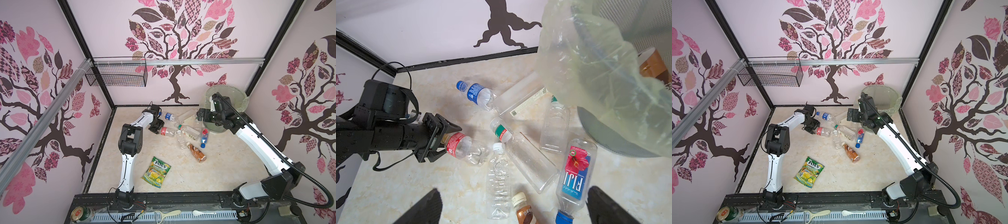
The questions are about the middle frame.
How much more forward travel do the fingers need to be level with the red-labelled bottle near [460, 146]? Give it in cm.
23.5
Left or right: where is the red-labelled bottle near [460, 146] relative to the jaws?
left
